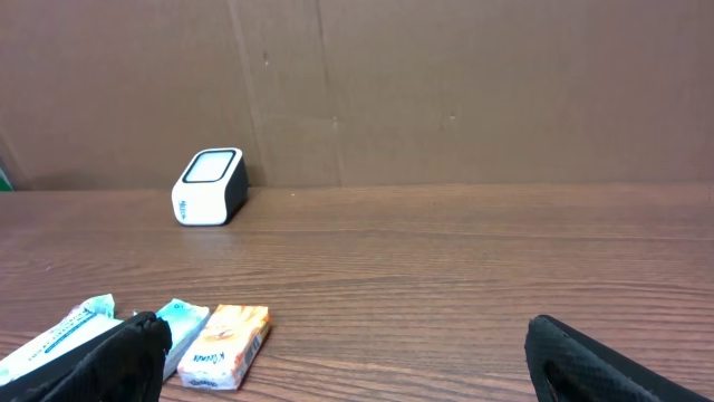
Along the gripper's pointing direction, the packet at pixel column 216, row 361 lies ahead of the fingertips by 5.4 in.
With respect to the gripper tips, the lateral displacement of the packet at pixel column 216, row 361 is 4.4 in left.
The up/down offset of the packet at pixel column 216, row 361 from the tool axis, in the gripper frame, is 6.6 in down.
